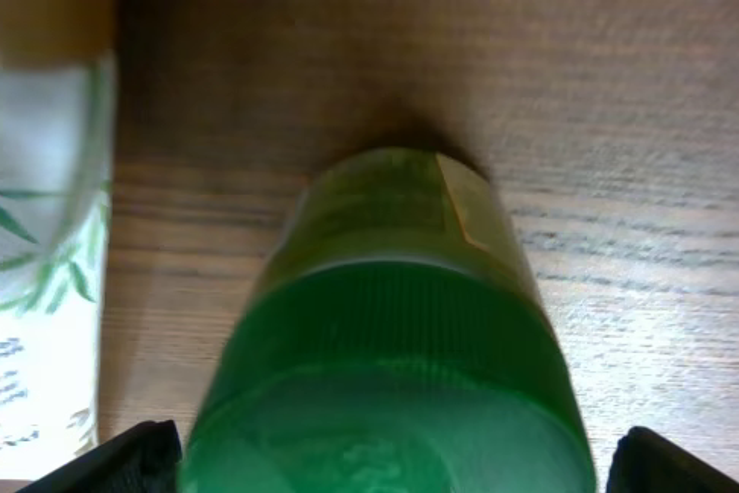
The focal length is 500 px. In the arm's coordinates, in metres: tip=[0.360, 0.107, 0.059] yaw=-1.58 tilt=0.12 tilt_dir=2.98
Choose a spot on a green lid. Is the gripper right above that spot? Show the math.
Green lid: at (391, 410)
Where the gripper would land: (393, 271)
Offset right in the image: about 0.002 m
Offset up in the image: about 0.030 m, after correcting for the viewing angle (in raw pixels, the point is below the landing spot)
Image right, in the arm's axes = (cos(yaw), sin(yaw)) = (cos(-1.58), sin(-1.58)) = (-0.009, -1.000)
Image up, in the arm's axes = (-sin(yaw), cos(yaw)) = (1.000, -0.009)
Move = offset right * image right + offset up * image up = 0.002 * (-0.009, -1.000) + 0.030 * (1.000, -0.009) = (0.030, -0.002) m
Target = tip + move = (0.360, 0.107) + (0.030, -0.002) = (0.390, 0.105) m
Length of the move = sqrt(0.030^2 + (-0.002)^2) = 0.030 m
Lined up (within 0.02 m)? 0.030 >= 0.02, so no
